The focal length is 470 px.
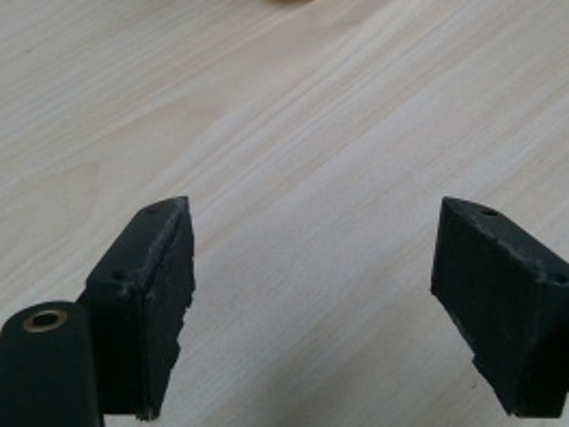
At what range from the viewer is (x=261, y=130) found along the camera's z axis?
0.627ft

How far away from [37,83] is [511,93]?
0.213m

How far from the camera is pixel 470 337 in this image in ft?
0.302

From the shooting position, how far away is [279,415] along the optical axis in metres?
0.139

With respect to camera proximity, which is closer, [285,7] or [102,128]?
[102,128]

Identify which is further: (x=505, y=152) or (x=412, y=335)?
(x=505, y=152)

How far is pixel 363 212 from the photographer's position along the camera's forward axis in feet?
0.552

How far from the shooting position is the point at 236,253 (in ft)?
0.542

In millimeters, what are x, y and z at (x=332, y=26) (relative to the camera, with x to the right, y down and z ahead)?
(22, -87, 217)

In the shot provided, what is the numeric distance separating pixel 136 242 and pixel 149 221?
0.010 m

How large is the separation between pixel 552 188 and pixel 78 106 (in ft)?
0.645

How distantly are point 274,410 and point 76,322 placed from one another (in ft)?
0.290

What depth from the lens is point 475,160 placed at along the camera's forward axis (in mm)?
174

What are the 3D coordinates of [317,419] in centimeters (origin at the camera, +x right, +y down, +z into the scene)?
(1.0, 6.0, 13.7)

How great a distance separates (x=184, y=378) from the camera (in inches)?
5.75

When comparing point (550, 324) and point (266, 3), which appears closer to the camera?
point (550, 324)

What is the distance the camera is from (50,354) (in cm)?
6.1

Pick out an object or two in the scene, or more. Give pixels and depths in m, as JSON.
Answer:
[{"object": "pale wooden table", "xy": [356, 106], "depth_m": 0.192}]
